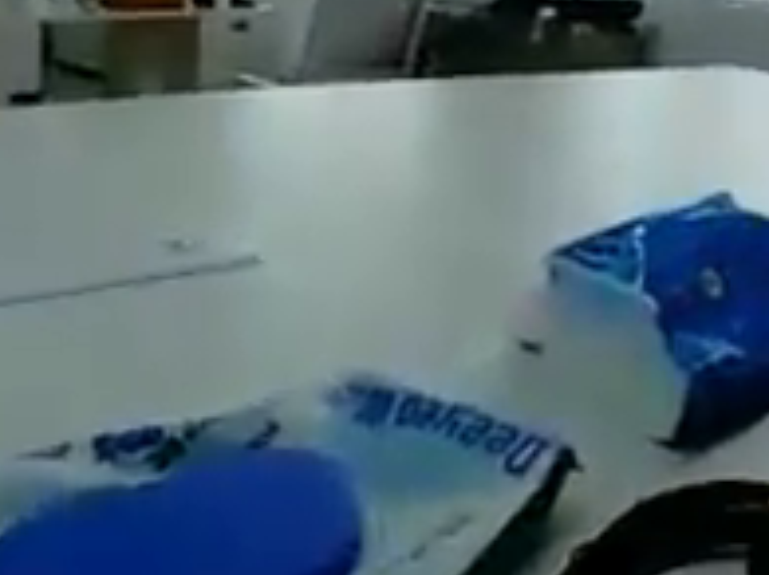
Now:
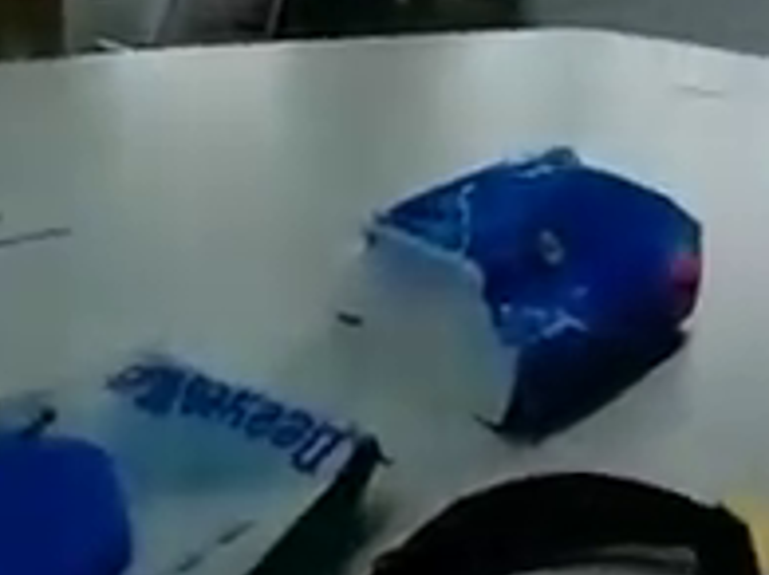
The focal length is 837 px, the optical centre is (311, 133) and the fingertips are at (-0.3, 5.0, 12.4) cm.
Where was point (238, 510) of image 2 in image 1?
[458, 507]
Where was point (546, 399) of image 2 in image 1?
[710, 418]
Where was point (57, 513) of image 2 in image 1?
[297, 510]
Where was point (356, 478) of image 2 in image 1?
[556, 482]
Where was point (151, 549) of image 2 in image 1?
[383, 540]
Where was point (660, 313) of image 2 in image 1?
out of view
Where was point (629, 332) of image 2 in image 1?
out of view
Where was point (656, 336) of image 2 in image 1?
out of view
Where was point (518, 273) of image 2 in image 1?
[687, 305]
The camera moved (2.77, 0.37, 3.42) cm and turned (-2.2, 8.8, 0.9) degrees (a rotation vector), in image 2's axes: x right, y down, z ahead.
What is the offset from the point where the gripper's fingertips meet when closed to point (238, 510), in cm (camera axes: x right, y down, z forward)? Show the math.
Match in image 1: (458, 507)
Lens distortion: too large to triangulate
Estimated depth ≈ 18.9 cm
Right of the camera ≈ -1.8 cm
Down from the camera ≈ 9.2 cm
Offset = (right, down, depth) − fingertips = (-1.8, 9.2, 18.9) − (-0.3, 5.0, 12.4) = (-1.5, 4.2, 6.5) cm
Is that point where the fingertips would close? no
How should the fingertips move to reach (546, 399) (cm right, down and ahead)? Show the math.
Match in image 1: (710, 418)
Lens distortion: too large to triangulate
Estimated depth ≈ 27.2 cm
Right of the camera ≈ 8.1 cm
Down from the camera ≈ 9.2 cm
Offset = (right, down, depth) − fingertips = (8.1, 9.2, 27.2) − (-0.3, 5.0, 12.4) = (8.4, 4.2, 14.8) cm
Is that point where the fingertips would close? no
